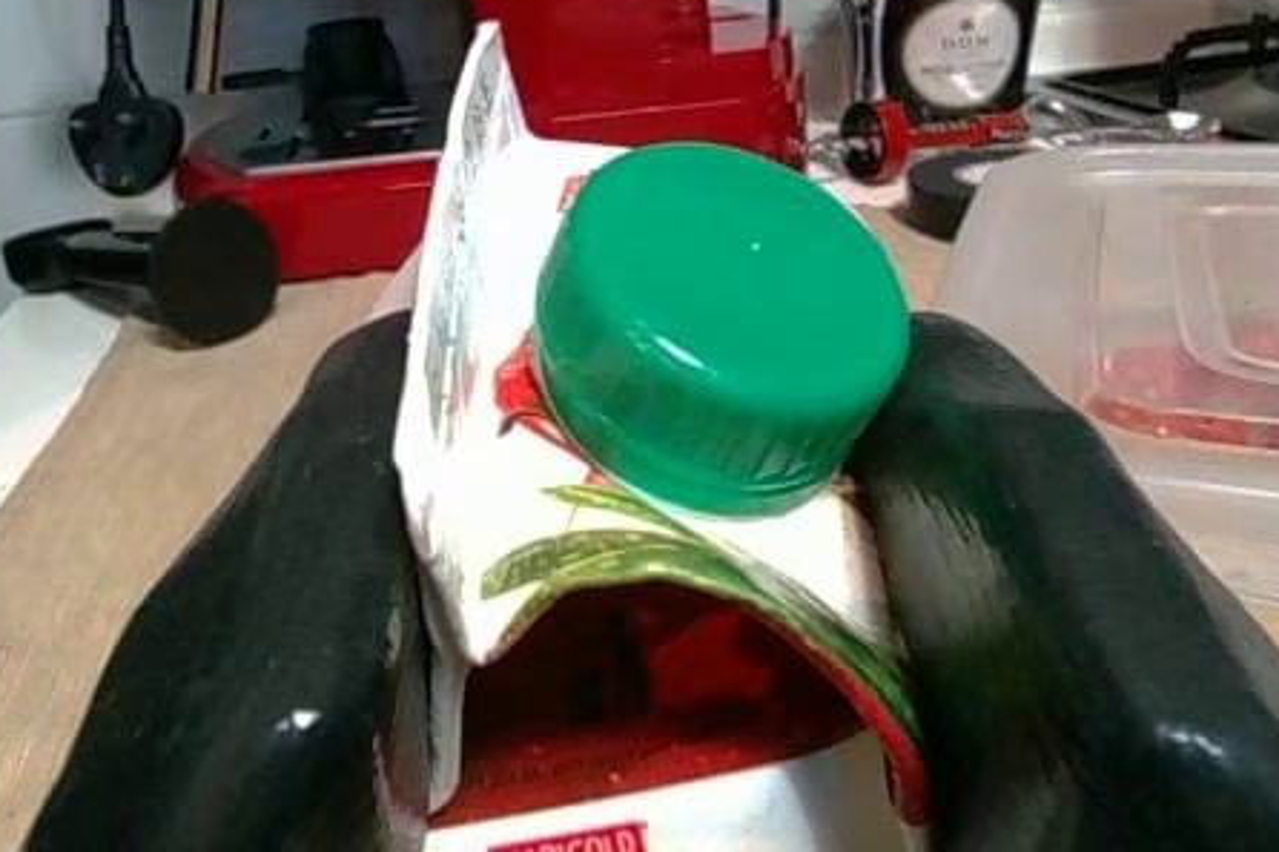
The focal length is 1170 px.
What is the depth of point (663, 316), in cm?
7.5
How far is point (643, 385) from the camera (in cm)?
7.4
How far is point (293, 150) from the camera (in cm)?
48.7
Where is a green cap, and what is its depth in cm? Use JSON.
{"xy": [718, 305], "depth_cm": 7.7}
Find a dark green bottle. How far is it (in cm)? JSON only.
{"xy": [962, 10], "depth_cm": 55.6}
